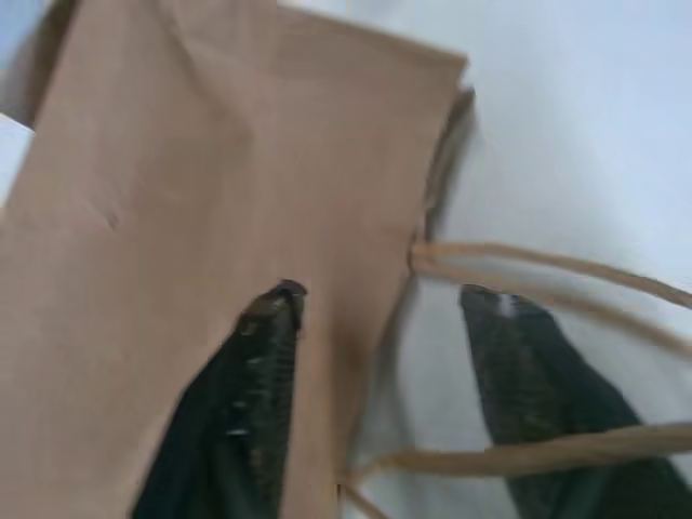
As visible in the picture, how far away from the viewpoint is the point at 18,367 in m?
0.129

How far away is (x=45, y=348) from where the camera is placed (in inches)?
5.12

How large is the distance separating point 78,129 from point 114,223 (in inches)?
1.57

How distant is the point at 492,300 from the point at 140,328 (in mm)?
103

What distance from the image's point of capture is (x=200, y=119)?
0.143m

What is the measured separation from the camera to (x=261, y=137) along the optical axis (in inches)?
5.40

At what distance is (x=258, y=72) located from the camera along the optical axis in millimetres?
140

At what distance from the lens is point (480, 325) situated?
9.0cm

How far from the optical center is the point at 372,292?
0.129m

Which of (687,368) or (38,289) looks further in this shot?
(38,289)

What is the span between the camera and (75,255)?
0.137 meters

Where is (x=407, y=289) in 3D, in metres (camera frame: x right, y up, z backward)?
(0.020, -0.009, -0.134)

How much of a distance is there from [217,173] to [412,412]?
9.6 centimetres

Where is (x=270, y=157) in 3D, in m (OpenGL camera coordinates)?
(-0.023, 0.033, -0.135)

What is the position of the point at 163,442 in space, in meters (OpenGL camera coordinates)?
(-0.028, -0.028, -0.065)

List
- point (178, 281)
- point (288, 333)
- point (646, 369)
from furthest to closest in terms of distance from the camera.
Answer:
point (178, 281)
point (646, 369)
point (288, 333)

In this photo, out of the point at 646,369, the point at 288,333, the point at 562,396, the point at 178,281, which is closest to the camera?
the point at 562,396

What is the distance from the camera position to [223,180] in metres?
0.138

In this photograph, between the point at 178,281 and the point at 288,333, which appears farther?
the point at 178,281

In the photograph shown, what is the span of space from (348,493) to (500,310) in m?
0.079

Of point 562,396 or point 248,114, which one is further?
point 248,114

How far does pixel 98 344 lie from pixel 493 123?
15.0 cm

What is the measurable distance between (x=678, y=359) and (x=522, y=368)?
0.063 metres
